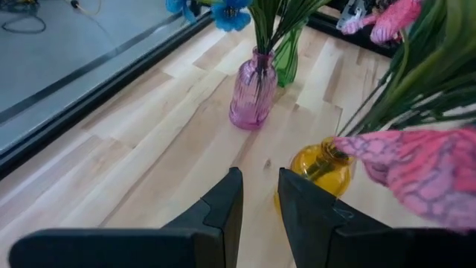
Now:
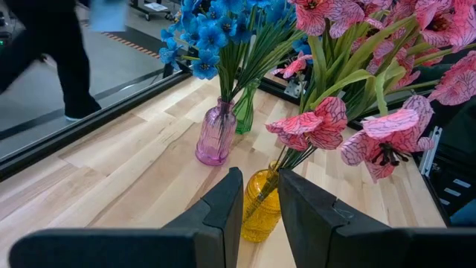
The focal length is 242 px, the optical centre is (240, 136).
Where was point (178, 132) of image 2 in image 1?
[209, 89]
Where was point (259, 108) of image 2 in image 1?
[305, 51]
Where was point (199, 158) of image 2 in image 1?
[234, 122]
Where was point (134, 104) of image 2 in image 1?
[160, 57]
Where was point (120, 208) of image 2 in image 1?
[149, 185]
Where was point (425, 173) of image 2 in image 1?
out of view
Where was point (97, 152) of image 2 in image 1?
[121, 119]
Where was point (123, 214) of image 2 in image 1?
[152, 192]
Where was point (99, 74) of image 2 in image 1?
[130, 18]
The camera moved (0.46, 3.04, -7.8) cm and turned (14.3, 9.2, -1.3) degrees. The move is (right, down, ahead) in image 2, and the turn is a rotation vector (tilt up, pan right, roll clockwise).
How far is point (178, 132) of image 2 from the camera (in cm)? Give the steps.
Same point in image 1: (209, 89)
Lens distortion: small
With the camera's turn undone = (209, 89) rotated by (-14.3, -9.2, 1.3) degrees = (169, 148)
Shift in y = 148 - 132 = 16 px
Pixels from centre = 148 - 136 = 12 px
Depth = (focal length · move down - pixels from centre · move ahead) / shift = (242 · 3.04 - 12 · (-7.8)) / 16 = (735.68 - (-93.6)) / 16 = 829.28 / 16 = 51.8 cm
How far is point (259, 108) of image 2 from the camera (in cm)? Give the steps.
Same point in image 1: (305, 51)
Lens distortion: small
With the camera's turn undone = (305, 51) rotated by (-14.3, -9.2, 1.3) degrees = (263, 117)
Shift in y = 117 - 108 = 9 px, too small to triangulate
Depth by eye ≈ 69.5 cm
